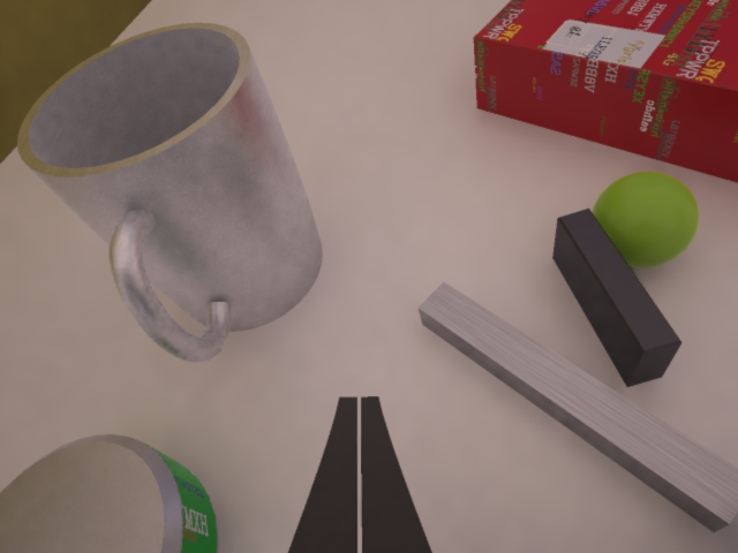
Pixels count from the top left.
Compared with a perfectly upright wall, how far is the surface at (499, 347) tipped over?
90 degrees
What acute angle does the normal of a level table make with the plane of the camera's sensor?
52 degrees
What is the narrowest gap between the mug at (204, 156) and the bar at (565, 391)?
59 mm
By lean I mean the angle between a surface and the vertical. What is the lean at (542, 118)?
0 degrees
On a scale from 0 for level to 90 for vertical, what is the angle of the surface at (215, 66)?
89 degrees
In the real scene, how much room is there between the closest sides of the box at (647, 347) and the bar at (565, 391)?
10 mm
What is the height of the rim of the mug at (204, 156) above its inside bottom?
106 mm
